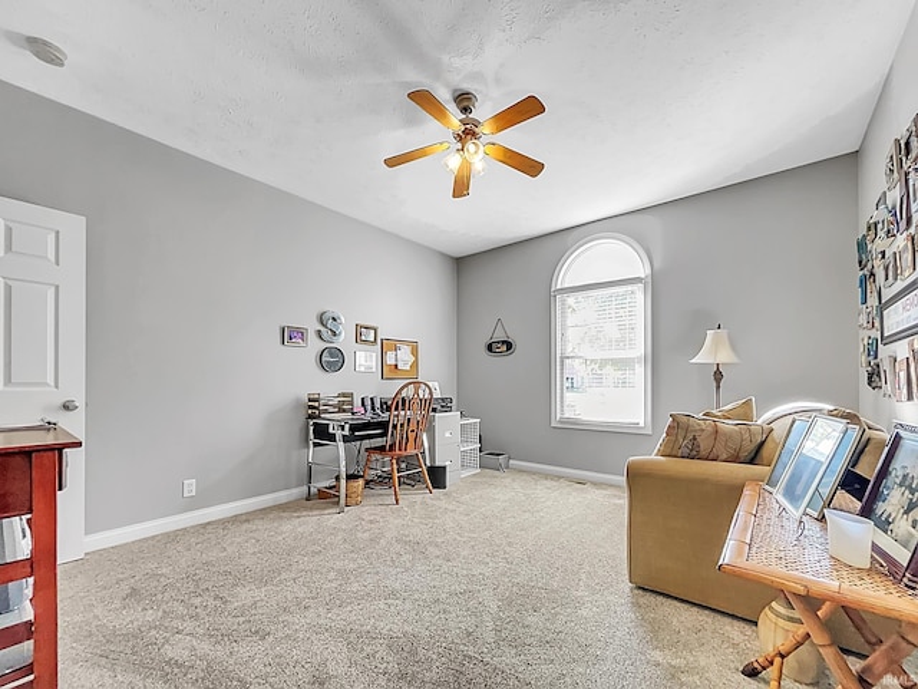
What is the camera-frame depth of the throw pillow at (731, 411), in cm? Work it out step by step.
Edge pixels: (700, 414), (756, 414)
True size across the line of sight: about 31.4 cm
Size in pixels = 756 - 700 = 56 px
Focal length: about 450 px
Distance from the camera = focal length * true size / size in pixels = 450 * 31.4 / 56 = 252.3 cm
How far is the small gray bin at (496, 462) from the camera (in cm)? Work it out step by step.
Edge pixels: (479, 458), (509, 463)
True size across the line of sight: about 33.4 cm
Size in pixels = sqrt((509 - 479)^2 + (463 - 458)^2) = 30 px
Distance from the camera = focal length * true size / size in pixels = 450 * 33.4 / 30 = 501.0 cm
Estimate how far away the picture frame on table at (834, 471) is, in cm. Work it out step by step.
Edge pixels: (858, 425), (811, 517)
True size across the line of sight: about 31.7 cm
Size in pixels = sqrt((858 - 811)^2 + (517 - 425)^2) = 103 px
Distance from the camera = focal length * true size / size in pixels = 450 * 31.7 / 103 = 138.5 cm
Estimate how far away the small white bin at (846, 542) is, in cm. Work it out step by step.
Edge pixels: (850, 513), (850, 566)
True size across the line of sight: about 13.2 cm
Size in pixels = 566 - 513 = 53 px
Distance from the camera = focal length * true size / size in pixels = 450 * 13.2 / 53 = 112.1 cm
